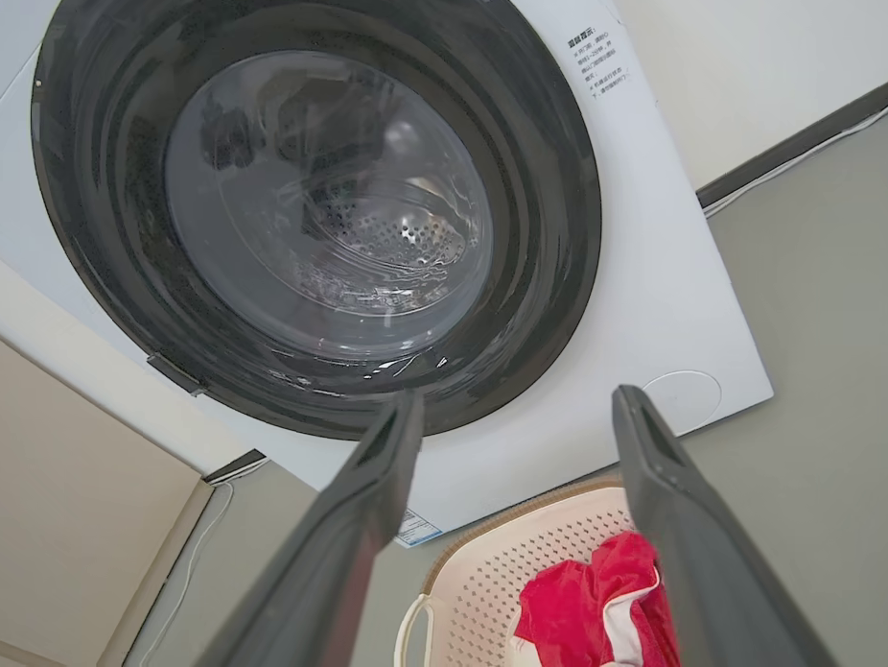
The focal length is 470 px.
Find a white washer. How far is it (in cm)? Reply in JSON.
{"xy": [500, 70], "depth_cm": 32.7}
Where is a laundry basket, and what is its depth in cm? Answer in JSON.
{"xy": [551, 531], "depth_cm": 52.0}
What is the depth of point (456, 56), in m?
0.326
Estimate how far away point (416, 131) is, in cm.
39.6
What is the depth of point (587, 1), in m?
0.316
